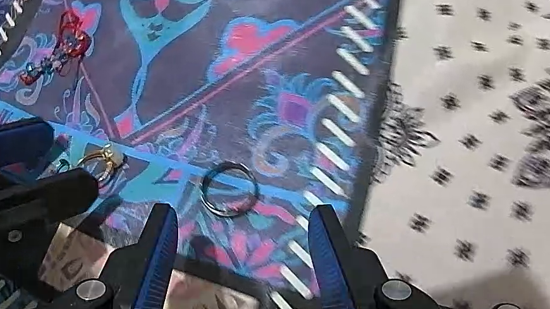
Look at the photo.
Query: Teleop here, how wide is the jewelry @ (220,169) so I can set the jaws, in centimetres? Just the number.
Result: 2.3
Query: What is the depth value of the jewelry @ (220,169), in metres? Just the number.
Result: 0.154
